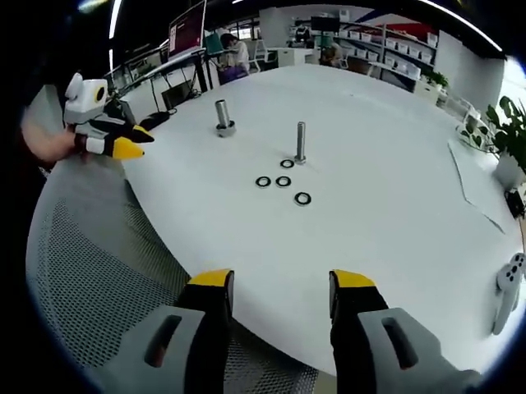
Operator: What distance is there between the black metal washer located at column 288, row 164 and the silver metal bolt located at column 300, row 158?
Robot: 0.8 inches
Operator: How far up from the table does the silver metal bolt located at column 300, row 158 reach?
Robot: 2.3 inches
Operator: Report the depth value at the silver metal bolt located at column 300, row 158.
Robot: 9.3 inches
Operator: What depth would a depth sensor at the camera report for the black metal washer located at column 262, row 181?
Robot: 8.7 inches
